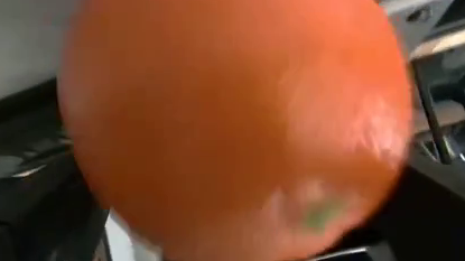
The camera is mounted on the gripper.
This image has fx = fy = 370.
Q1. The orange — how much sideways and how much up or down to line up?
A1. left: 0.005 m / up: 0.032 m

